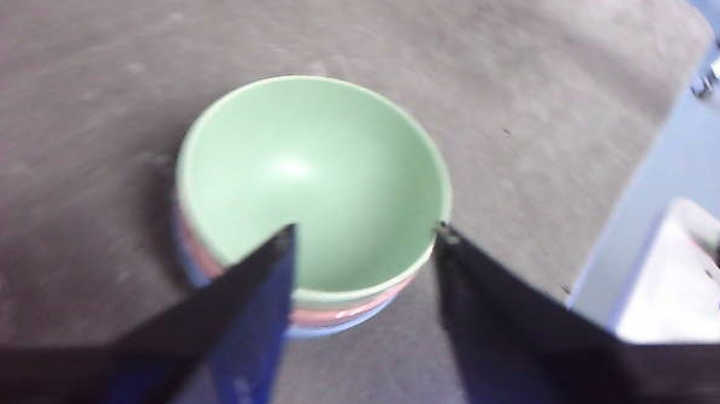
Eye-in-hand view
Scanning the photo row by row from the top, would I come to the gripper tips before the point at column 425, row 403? Yep
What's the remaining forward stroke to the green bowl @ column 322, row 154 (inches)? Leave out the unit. 7.5
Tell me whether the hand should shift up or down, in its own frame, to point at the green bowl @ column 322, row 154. down
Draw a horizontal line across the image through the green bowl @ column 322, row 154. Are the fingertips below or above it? Below
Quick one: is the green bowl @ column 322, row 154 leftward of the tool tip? Yep
